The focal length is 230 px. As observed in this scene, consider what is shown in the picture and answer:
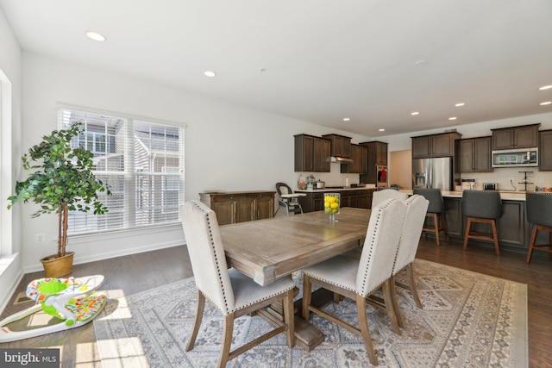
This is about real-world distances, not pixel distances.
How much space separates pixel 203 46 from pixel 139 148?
1924mm

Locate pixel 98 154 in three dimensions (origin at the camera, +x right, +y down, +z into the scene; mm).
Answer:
(-2458, -407, 3246)

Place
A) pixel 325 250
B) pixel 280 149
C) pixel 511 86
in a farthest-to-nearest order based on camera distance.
pixel 280 149 > pixel 511 86 > pixel 325 250

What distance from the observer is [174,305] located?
6.97ft

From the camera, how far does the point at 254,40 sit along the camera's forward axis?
247 cm

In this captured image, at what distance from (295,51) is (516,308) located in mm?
3277

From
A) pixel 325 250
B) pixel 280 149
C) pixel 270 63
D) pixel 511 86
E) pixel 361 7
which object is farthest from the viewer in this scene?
pixel 280 149

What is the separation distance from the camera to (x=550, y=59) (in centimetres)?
279

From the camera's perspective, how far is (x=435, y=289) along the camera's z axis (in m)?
2.41

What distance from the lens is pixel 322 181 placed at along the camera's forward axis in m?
6.48

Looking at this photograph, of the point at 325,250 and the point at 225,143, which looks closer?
the point at 325,250

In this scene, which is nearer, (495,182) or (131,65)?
(131,65)

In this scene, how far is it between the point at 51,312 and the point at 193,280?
3.81ft

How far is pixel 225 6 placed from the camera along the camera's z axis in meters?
1.99

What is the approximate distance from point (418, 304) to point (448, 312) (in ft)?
0.77

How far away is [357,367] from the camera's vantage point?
142 centimetres

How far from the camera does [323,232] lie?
1.88 m

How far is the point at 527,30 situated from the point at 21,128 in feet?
18.0

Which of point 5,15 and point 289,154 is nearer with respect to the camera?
point 5,15

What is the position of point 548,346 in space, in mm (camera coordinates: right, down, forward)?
(1855, 1111, 1596)

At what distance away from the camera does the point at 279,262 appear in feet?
4.04

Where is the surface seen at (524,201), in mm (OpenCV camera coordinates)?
(3671, 254, 3453)

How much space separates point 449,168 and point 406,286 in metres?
4.96
